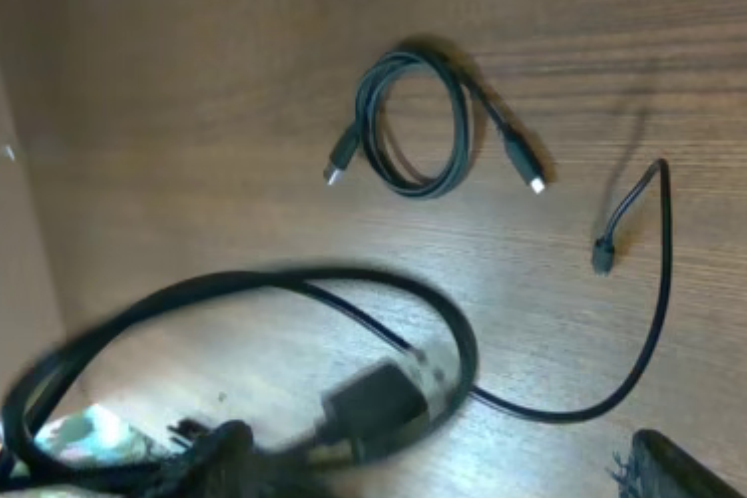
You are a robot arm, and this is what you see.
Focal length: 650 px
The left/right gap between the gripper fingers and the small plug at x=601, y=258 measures 7.6 centimetres to the right.
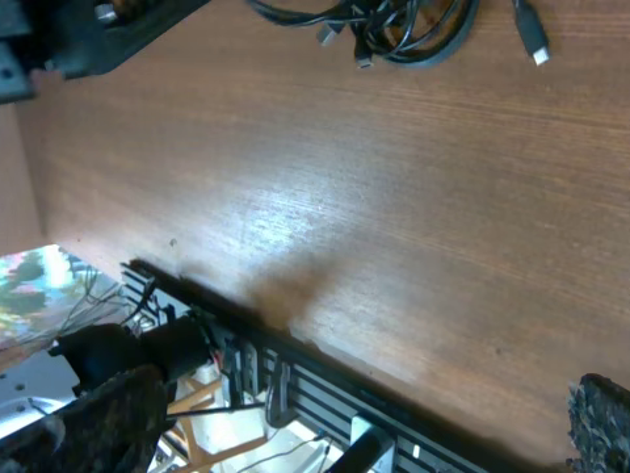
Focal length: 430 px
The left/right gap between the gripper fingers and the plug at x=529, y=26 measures 8.7 centimetres to the right.
